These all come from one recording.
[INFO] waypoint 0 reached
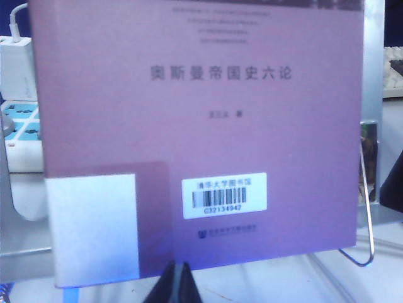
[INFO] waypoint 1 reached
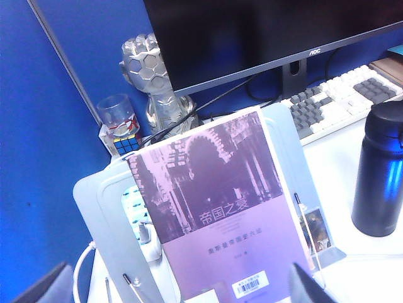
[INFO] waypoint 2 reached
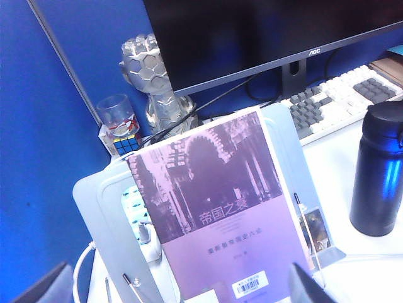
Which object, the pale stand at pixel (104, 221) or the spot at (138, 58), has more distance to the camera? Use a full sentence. Of the pair the pale stand at pixel (104, 221) and the spot at (138, 58), the one farther out is the spot at (138, 58).
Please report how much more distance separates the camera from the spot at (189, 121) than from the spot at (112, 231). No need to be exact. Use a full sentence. The additional distance from the camera to the spot at (189, 121), beyond the spot at (112, 231), is 0.37 m.
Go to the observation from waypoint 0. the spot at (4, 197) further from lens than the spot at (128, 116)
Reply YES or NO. YES.
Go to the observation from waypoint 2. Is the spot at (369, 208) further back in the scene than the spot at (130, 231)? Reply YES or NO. YES.
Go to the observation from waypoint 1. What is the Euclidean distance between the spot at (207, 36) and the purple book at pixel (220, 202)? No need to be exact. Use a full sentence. The 3D distance between the spot at (207, 36) and the purple book at pixel (220, 202) comes to 0.37 m.
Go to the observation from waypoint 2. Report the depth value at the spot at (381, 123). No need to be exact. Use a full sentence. The distance from the camera to the spot at (381, 123) is 0.34 m.
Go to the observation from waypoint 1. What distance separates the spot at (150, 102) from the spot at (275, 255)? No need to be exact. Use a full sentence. The estimated distance from the spot at (275, 255) to the spot at (150, 102) is 0.47 m.
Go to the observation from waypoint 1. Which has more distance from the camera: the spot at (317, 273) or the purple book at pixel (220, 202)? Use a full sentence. Ranking the purple book at pixel (220, 202) and the spot at (317, 273) by depth, the farther comes out as the spot at (317, 273).
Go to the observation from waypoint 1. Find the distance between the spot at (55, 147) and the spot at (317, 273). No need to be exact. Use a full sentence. The segment joining the spot at (55, 147) and the spot at (317, 273) has a length of 0.48 m.
